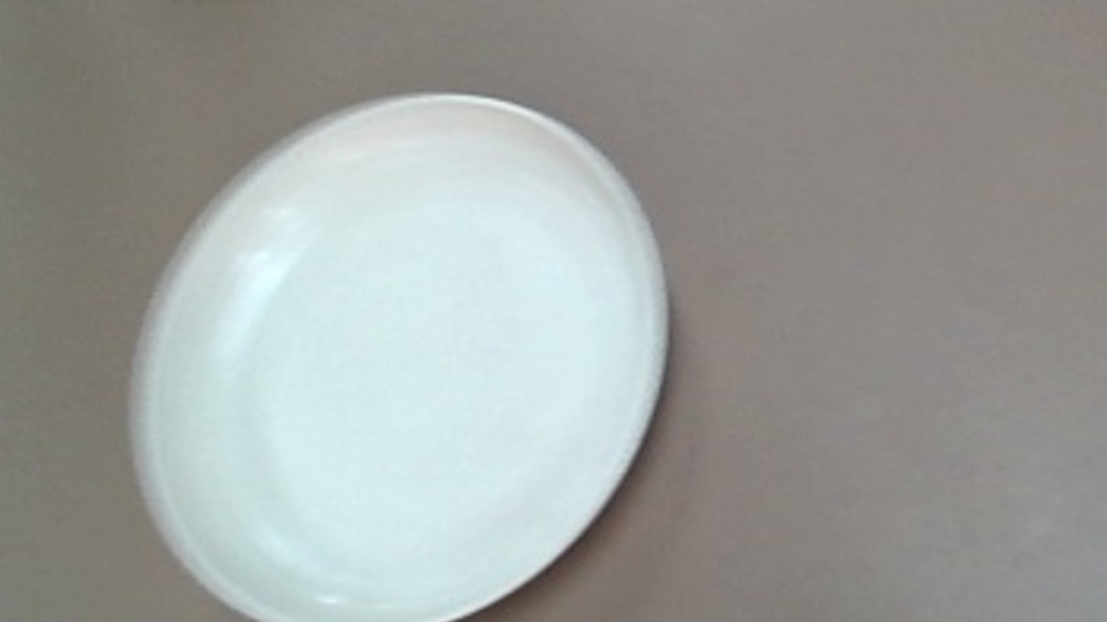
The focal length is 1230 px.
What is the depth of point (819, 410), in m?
0.408
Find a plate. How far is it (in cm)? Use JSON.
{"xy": [398, 366], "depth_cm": 44.8}
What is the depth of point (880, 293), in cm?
41.7
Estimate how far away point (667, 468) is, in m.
0.413
